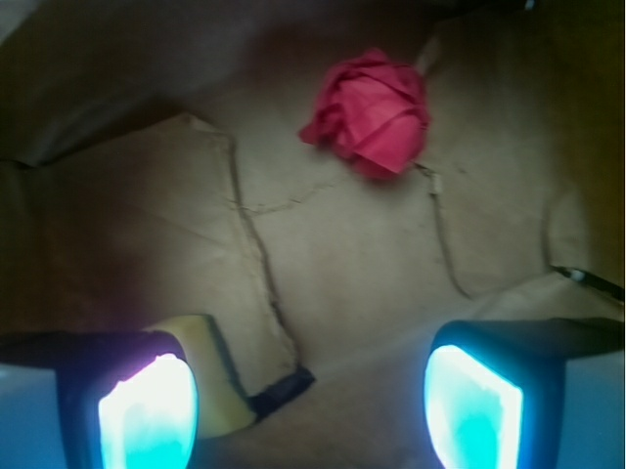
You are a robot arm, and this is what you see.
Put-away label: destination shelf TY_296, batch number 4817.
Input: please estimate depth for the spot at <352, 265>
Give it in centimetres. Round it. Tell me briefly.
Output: 18 centimeters, roughly.
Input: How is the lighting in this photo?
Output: Dim, with bright glowing areas at the bottom.
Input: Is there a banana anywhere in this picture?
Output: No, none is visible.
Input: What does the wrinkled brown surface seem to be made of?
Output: Brown paper.
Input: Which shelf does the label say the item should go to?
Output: The label says it should go to shelf TY_296.
